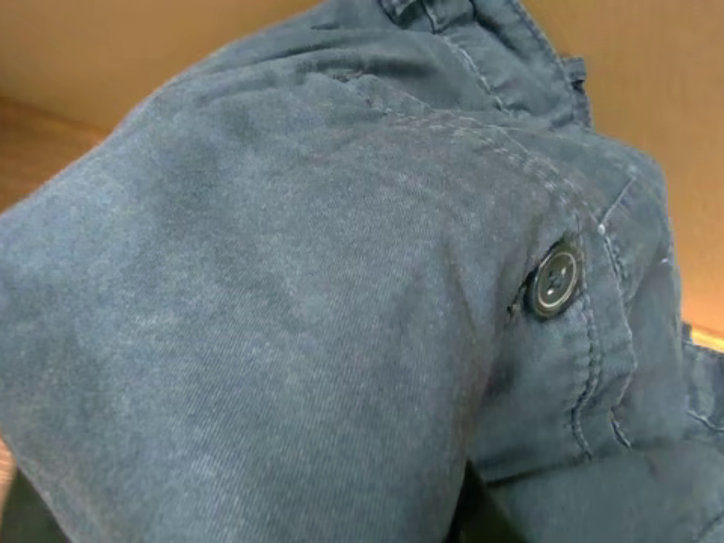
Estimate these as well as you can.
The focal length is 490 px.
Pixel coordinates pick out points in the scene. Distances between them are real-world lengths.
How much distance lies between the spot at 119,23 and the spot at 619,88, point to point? 27.3 cm
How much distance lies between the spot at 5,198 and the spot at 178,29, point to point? 22.9 cm
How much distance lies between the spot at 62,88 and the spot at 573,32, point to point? 37.1 cm
